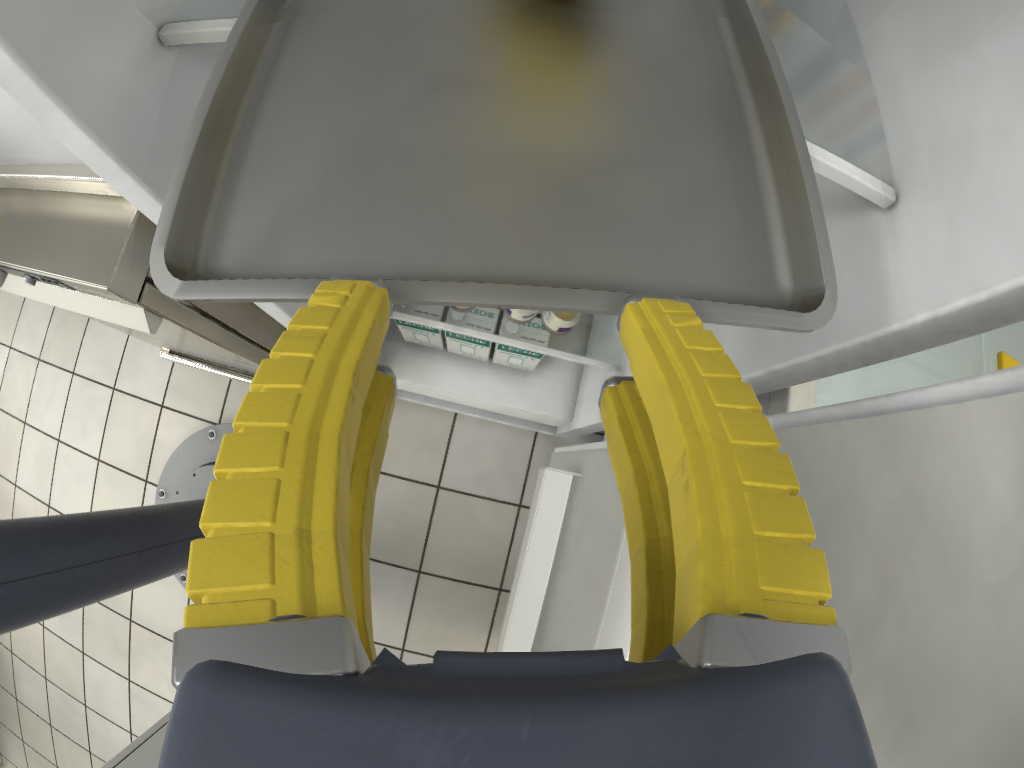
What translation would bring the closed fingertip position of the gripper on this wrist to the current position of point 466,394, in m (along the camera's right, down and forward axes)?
(-0.094, 0.031, 0.896)

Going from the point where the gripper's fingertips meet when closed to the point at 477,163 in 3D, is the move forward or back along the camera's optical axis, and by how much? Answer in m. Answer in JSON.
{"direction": "forward", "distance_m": 0.033}

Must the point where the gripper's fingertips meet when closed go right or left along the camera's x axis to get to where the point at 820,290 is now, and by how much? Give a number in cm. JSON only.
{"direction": "right", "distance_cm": 12.3}

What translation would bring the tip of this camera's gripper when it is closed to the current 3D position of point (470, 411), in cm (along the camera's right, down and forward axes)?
(-10.0, 7.6, 107.1)

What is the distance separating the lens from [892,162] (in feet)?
0.691

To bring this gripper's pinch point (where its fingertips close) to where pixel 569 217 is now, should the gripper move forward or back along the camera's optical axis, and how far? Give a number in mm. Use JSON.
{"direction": "forward", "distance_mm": 33}

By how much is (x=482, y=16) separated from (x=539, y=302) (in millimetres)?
161

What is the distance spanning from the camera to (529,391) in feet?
3.462

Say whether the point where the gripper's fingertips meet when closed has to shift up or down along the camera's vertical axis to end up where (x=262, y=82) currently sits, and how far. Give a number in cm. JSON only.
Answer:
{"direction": "up", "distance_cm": 13.1}

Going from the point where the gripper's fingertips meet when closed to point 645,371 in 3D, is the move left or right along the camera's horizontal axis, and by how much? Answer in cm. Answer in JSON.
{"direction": "right", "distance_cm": 3.6}

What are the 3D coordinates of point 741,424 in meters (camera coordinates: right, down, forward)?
(0.047, 0.008, 0.094)

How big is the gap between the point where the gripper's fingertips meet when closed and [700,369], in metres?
0.060

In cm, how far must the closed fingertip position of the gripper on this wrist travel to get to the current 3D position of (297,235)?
9.5

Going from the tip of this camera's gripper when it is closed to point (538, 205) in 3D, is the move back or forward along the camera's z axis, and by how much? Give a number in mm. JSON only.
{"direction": "forward", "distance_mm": 33}

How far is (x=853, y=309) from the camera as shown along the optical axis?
9.55 inches

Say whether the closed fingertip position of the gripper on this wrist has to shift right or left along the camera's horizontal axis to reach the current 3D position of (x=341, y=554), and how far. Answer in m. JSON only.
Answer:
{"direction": "left", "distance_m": 0.023}

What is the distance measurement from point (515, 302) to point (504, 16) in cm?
16.1

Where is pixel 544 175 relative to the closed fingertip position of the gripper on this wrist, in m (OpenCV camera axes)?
(0.015, -0.073, 0.035)

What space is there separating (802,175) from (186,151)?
0.250 m

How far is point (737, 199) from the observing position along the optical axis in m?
0.189
